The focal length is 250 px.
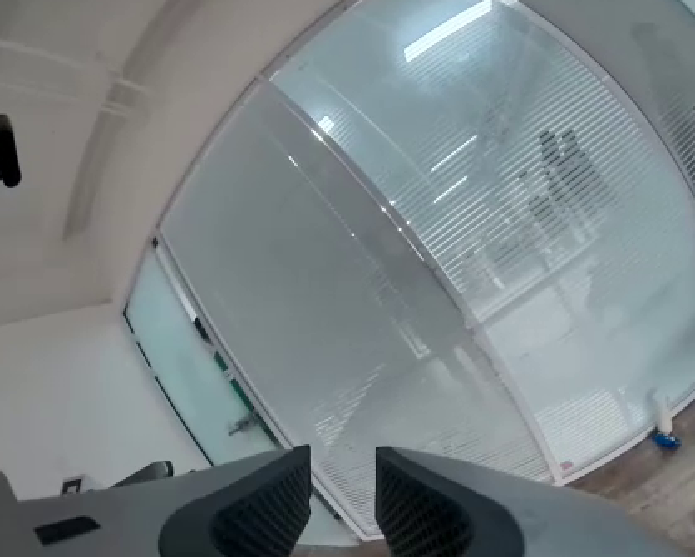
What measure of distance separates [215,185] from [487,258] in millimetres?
1224

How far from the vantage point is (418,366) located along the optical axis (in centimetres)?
85.2

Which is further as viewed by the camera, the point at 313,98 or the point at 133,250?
the point at 133,250

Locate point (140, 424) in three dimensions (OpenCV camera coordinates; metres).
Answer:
(-1.428, 0.947, 1.221)

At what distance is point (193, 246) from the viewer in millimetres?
1223

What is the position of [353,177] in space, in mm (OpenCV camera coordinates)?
(22, -367, 895)

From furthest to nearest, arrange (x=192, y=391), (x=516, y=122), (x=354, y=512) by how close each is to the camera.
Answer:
1. (x=192, y=391)
2. (x=354, y=512)
3. (x=516, y=122)

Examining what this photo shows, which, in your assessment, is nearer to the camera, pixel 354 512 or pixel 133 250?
pixel 354 512

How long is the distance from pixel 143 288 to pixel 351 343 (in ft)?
4.992

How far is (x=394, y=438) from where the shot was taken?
89.1 cm

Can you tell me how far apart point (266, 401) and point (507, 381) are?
1072mm

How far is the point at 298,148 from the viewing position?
0.971m

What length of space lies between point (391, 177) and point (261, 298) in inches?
28.52

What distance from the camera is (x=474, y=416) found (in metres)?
0.779

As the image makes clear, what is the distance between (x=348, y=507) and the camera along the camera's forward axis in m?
0.985

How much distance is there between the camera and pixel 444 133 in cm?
77.8

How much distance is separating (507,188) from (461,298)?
0.383m

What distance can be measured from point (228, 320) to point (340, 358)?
612 mm

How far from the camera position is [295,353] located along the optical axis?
3.403 feet

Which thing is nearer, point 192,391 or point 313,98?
point 313,98

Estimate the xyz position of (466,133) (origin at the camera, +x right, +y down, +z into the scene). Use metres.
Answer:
(0.387, -0.486, 0.752)

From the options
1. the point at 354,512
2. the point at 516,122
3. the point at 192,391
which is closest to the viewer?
the point at 516,122

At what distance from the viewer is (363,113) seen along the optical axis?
86.9 cm
